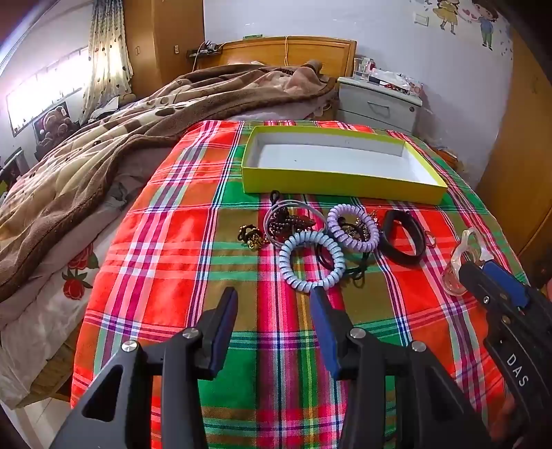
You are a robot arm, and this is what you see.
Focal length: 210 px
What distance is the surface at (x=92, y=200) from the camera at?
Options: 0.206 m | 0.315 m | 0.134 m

0.315 m

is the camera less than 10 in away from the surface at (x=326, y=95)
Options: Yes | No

No

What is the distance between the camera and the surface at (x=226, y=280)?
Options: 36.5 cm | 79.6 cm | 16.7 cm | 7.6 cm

16.7 cm

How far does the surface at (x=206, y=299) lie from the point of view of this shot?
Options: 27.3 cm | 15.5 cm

15.5 cm

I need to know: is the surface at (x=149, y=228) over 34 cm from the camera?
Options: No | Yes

No

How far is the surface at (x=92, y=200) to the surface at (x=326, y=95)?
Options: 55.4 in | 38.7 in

38.7 in

